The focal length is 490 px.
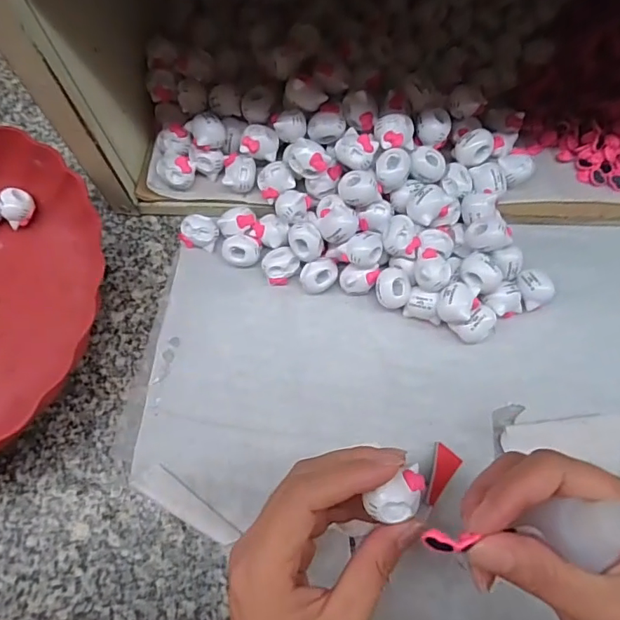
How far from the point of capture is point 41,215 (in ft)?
1.167

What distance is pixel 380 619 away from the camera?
0.265 m

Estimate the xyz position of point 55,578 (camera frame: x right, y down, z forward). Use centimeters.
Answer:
(-14.3, 15.1, 27.7)

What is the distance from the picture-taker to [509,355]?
31.3 cm

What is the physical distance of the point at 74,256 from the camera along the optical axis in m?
0.339

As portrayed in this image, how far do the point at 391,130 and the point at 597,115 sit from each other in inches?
6.13

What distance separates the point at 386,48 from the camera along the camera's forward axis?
0.345m

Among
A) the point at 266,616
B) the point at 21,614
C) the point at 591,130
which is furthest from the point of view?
the point at 591,130

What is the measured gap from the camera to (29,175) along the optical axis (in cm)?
35.1

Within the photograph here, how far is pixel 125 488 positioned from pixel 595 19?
46.1 centimetres

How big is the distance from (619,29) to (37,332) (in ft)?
1.505

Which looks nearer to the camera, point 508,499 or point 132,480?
point 508,499

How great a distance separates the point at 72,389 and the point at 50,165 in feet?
0.495

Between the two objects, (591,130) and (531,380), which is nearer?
(531,380)

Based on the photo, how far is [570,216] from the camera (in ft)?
1.092

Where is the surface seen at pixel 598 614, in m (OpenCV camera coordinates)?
(0.100, 0.105, 0.170)

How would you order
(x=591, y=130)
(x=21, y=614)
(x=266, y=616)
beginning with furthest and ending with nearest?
(x=591, y=130) > (x=21, y=614) > (x=266, y=616)

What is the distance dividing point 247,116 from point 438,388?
0.218 metres

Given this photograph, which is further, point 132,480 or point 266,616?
point 132,480

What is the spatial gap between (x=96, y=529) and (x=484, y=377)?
248 mm

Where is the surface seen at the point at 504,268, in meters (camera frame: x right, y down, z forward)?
(0.124, -0.027, 0.314)

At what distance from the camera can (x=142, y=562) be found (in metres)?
0.278

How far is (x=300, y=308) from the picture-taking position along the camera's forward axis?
0.327m
